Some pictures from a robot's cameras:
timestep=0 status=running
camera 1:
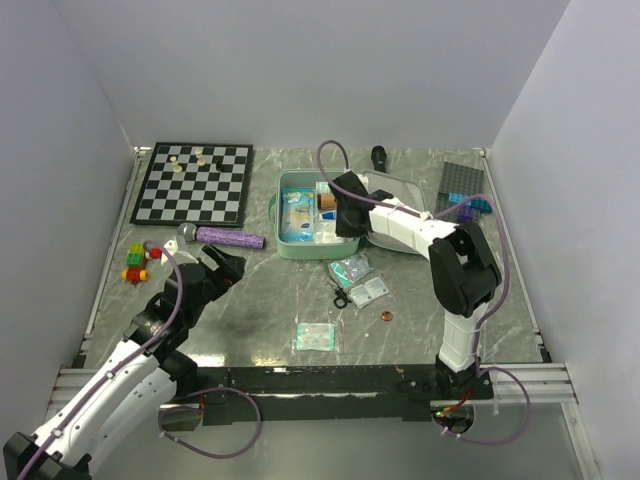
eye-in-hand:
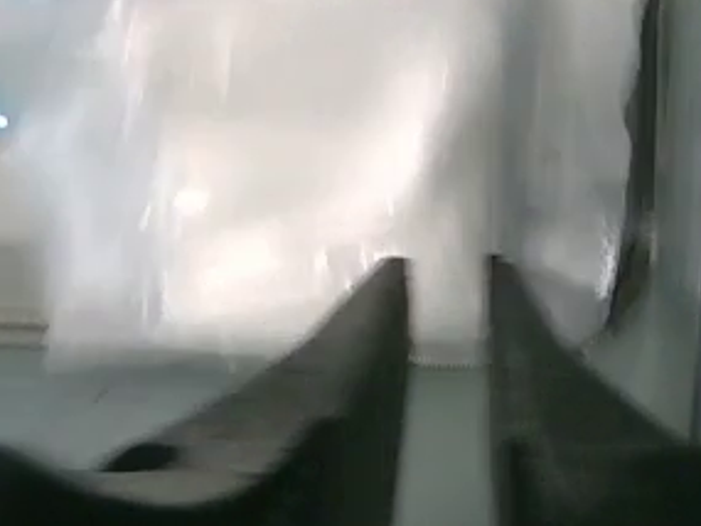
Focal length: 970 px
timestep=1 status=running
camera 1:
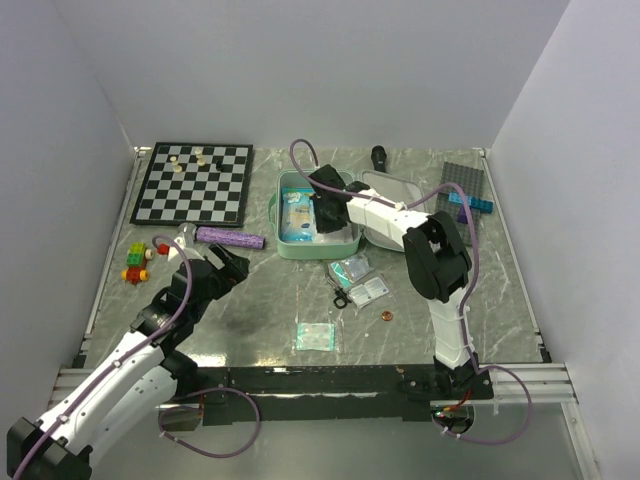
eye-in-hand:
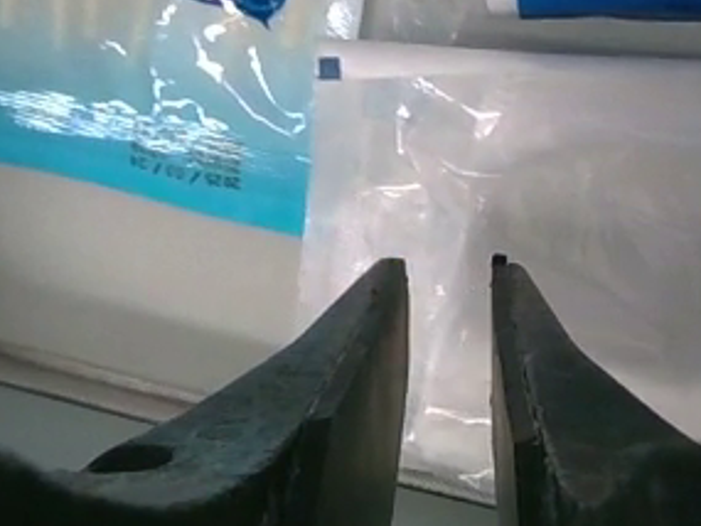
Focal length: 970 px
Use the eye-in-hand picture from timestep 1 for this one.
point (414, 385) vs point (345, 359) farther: point (414, 385)
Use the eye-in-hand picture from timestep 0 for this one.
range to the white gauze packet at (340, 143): 6.6 in
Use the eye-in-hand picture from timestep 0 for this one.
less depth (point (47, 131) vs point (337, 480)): point (337, 480)
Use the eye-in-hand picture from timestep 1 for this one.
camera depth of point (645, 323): 6.6 in
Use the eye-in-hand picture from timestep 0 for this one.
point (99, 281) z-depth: 7.4 in
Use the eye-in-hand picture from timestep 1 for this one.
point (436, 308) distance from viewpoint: 6.8 in
